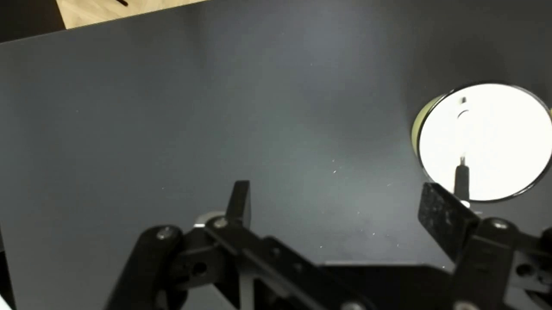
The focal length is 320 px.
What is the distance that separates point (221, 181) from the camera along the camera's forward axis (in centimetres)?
42.0

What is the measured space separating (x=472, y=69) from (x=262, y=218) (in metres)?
0.29

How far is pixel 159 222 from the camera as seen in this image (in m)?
0.46

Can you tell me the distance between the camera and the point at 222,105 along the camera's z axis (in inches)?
15.83

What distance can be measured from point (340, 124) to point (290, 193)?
0.349 feet

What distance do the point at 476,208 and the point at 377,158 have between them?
0.12 metres

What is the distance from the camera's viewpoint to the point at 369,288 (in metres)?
0.09

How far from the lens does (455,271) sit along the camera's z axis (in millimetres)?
84

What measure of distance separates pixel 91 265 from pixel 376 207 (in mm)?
452

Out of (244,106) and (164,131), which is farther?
(164,131)

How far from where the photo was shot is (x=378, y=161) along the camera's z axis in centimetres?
36.4

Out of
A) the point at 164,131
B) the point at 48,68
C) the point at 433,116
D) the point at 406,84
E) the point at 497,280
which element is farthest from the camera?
the point at 48,68

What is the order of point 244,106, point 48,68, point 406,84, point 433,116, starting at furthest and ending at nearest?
point 48,68 > point 244,106 > point 406,84 > point 433,116

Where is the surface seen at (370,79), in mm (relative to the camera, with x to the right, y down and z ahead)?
(102, -85, 352)

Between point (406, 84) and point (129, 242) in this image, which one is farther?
point (129, 242)

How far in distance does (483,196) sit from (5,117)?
0.66 m

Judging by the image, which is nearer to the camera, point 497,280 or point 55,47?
point 497,280

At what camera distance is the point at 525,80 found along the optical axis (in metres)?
0.32

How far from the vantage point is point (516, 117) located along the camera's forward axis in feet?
0.79

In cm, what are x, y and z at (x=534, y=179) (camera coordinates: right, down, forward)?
(20.3, 1.8, 25.1)

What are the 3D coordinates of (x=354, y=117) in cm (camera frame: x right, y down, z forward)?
(8.7, -4.5, 36.3)

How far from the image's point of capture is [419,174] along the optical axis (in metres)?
0.35

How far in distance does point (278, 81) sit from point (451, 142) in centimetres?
20.2
